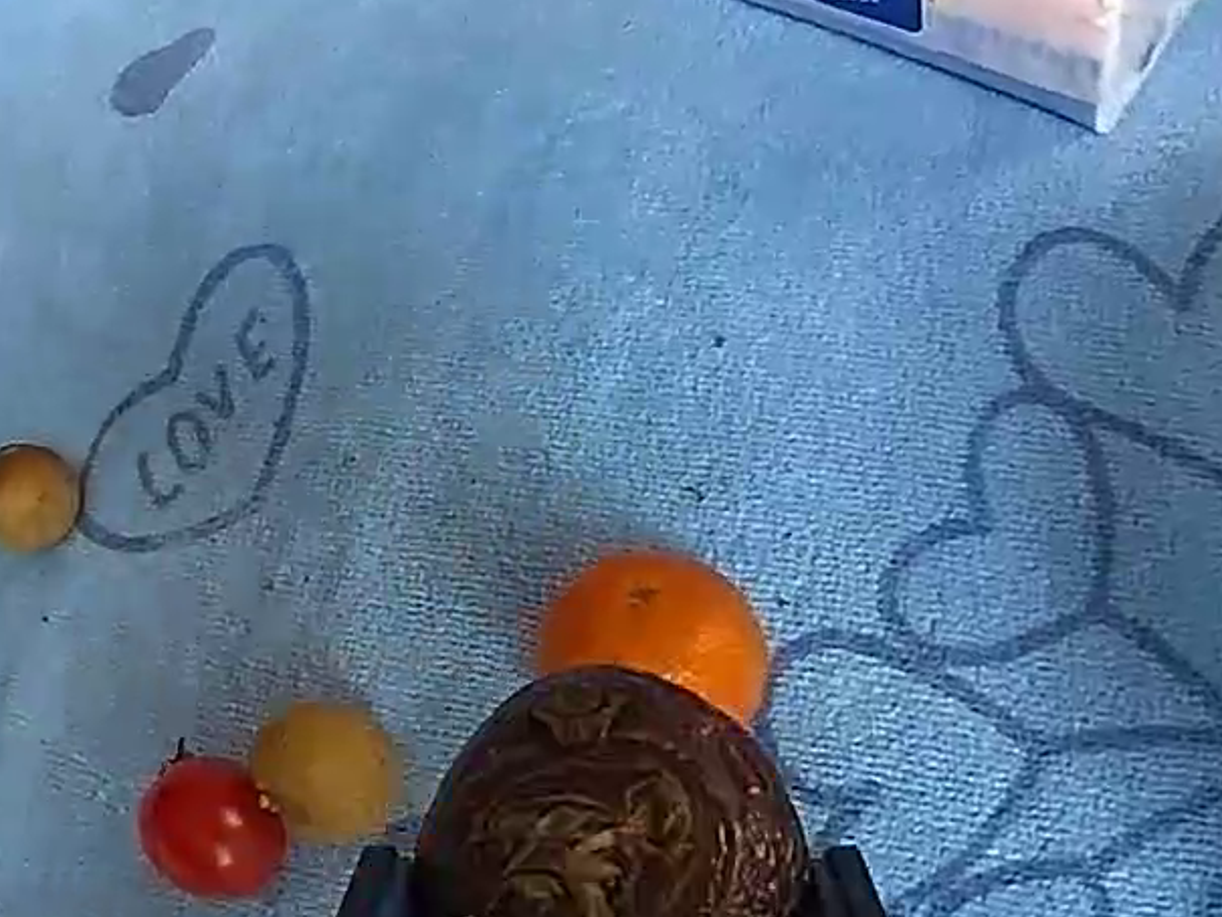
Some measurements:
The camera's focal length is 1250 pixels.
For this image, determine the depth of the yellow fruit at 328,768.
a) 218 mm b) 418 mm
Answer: a) 218 mm
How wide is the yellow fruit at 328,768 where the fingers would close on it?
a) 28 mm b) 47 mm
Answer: a) 28 mm
